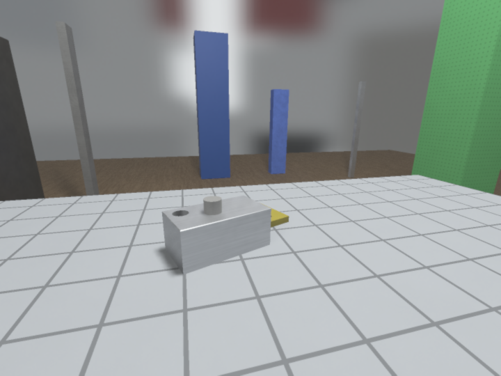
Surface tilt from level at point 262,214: 89°
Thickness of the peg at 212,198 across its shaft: 0.017m
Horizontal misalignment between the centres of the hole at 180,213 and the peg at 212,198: 0.031m
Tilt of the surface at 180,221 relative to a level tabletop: 0°
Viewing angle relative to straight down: 74°
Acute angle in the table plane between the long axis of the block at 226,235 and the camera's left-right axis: 34°
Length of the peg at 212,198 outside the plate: 0.013m
